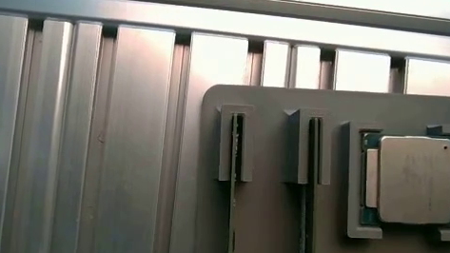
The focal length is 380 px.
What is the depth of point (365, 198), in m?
0.182
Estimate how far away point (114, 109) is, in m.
0.199
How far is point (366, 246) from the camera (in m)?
0.192
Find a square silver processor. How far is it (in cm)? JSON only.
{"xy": [415, 165], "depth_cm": 18.1}
